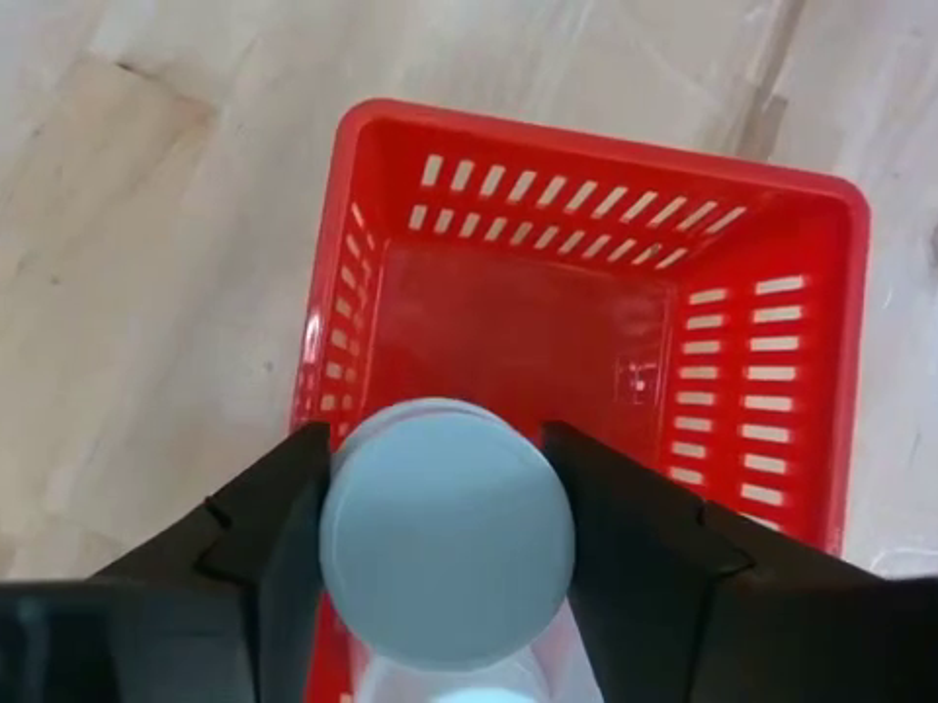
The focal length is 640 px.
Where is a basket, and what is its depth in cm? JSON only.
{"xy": [595, 282], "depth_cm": 18.6}
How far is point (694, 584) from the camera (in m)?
0.063
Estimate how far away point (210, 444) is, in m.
0.182
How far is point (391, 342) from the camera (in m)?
0.181
